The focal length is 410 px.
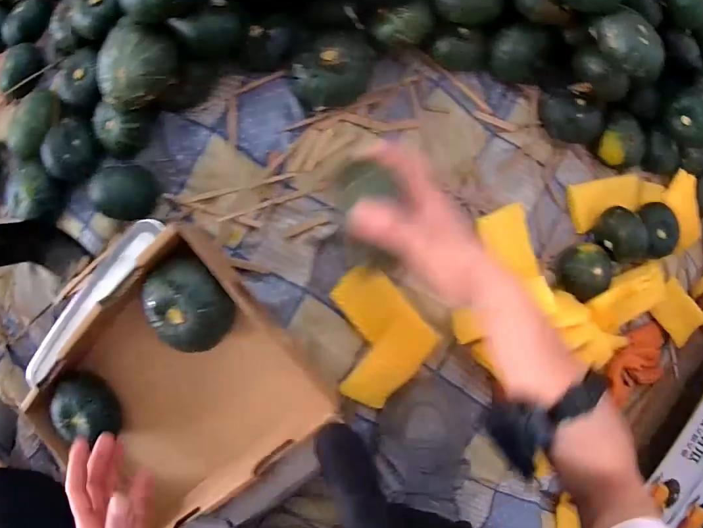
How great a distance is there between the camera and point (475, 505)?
483 millimetres

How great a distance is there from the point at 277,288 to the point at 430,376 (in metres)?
0.221

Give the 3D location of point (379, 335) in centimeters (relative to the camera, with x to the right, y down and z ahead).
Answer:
(3.2, 8.3, 46.5)

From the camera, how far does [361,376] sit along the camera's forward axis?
0.468 m

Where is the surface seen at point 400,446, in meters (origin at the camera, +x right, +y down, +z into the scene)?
(0.052, 0.212, 0.435)

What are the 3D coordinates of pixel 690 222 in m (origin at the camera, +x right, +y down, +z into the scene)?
(0.542, -0.073, 0.481)

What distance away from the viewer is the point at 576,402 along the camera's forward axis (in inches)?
10.34

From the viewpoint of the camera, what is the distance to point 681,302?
49.7 centimetres

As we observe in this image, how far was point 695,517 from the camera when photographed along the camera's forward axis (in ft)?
1.017

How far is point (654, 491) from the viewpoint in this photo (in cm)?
40.2

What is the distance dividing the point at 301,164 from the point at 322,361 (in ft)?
0.763

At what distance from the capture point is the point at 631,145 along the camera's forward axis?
17.78 inches

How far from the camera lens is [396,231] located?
0.278 metres

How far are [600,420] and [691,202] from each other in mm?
458

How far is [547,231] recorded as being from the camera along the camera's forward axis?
49.2 centimetres

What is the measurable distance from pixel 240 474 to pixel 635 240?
555 mm
